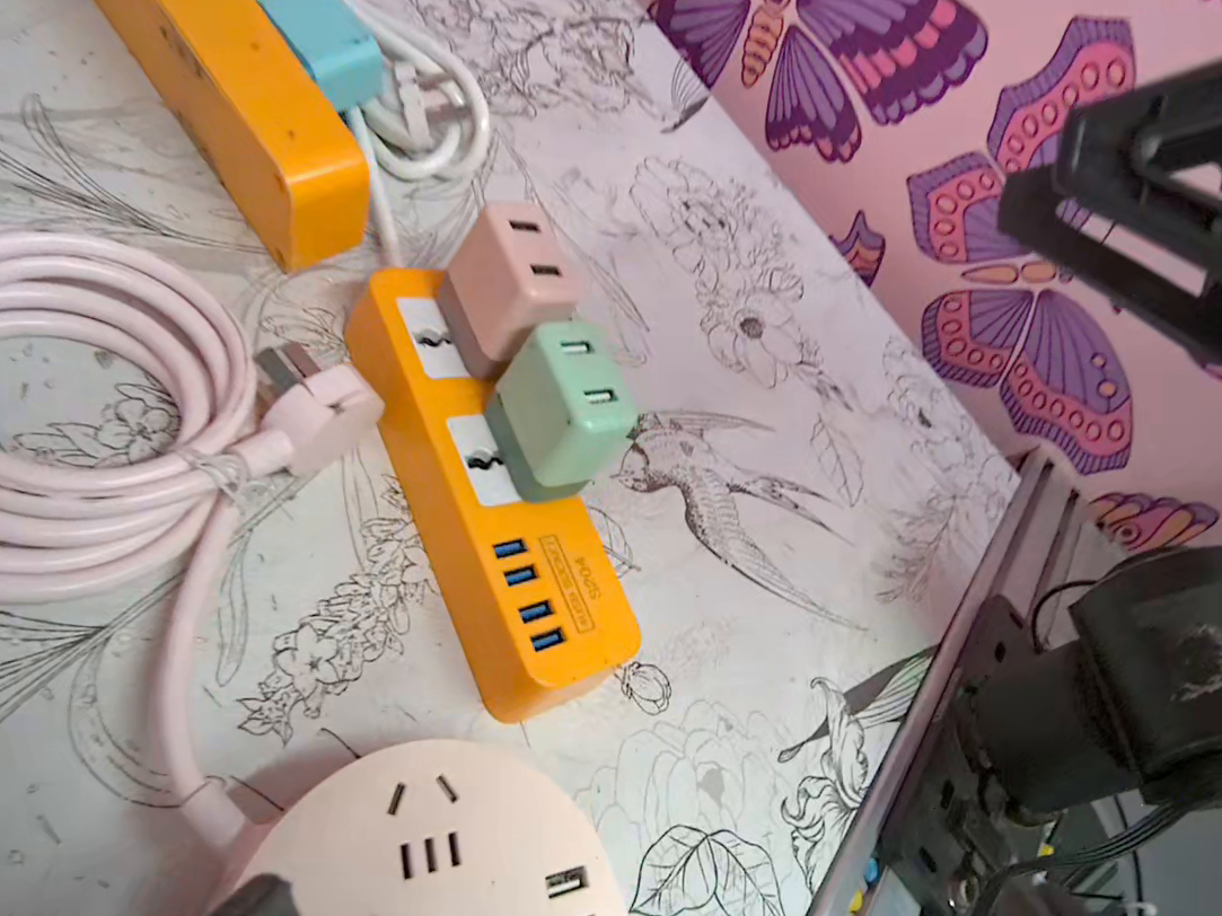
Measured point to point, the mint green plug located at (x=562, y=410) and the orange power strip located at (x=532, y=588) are 0.06 m apart.
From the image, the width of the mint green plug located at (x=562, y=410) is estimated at 0.05 m.
